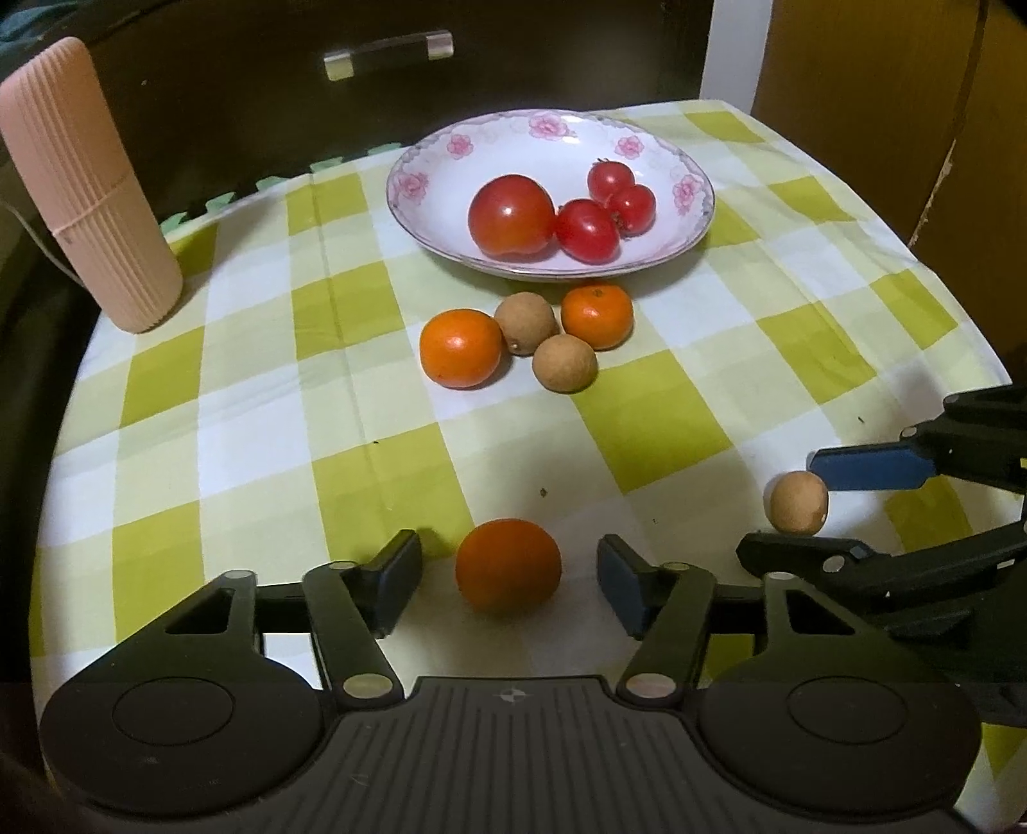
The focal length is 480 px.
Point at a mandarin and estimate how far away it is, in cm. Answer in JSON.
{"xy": [508, 563], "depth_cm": 13.3}
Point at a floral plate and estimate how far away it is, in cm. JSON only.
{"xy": [696, 192], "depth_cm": 22.7}
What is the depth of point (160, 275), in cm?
20.9
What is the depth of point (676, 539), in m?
0.16
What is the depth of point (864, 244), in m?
0.25
